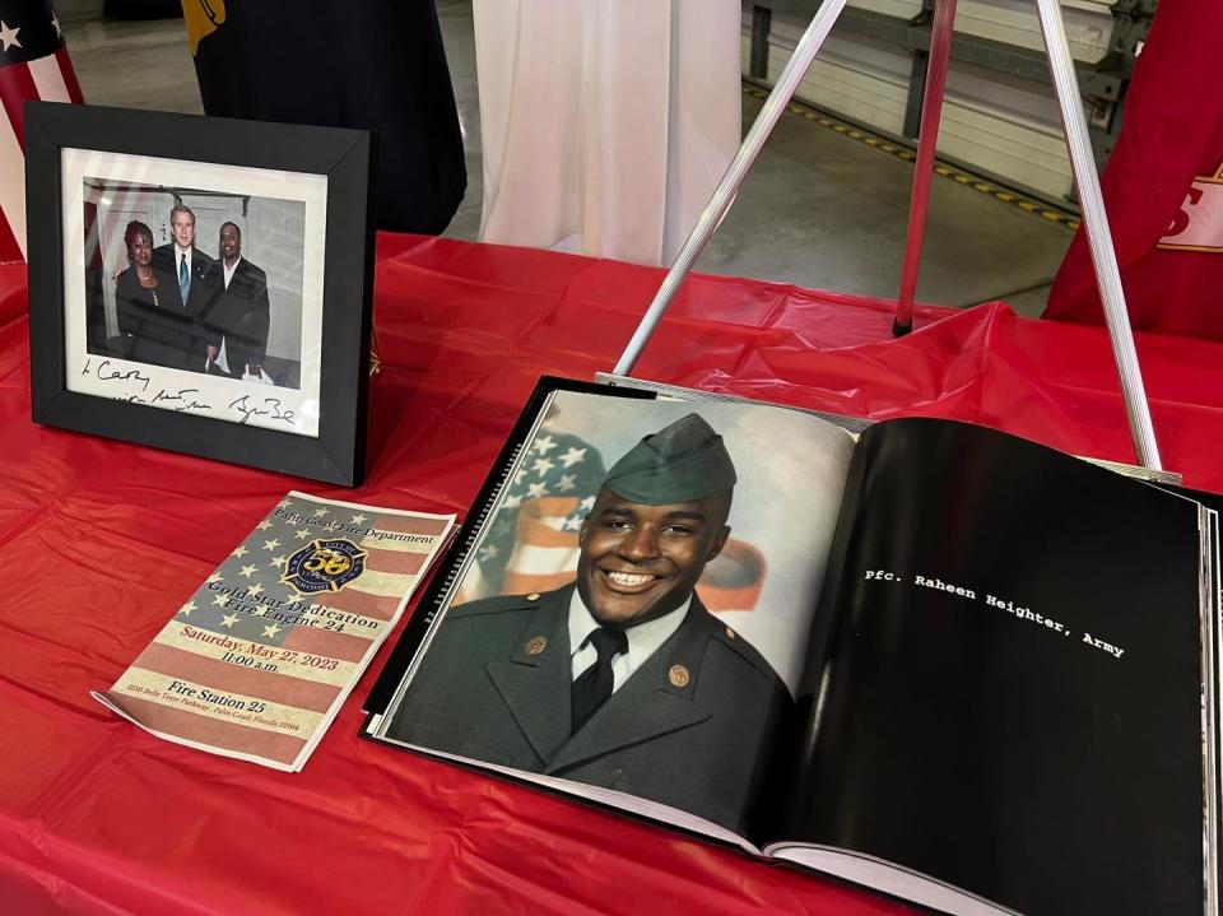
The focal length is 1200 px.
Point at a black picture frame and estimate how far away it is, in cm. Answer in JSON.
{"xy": [339, 282], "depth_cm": 88.1}
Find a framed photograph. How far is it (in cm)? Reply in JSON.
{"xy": [201, 286], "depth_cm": 93.3}
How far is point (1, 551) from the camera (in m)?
0.883
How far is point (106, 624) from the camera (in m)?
0.811
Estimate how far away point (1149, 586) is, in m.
0.664
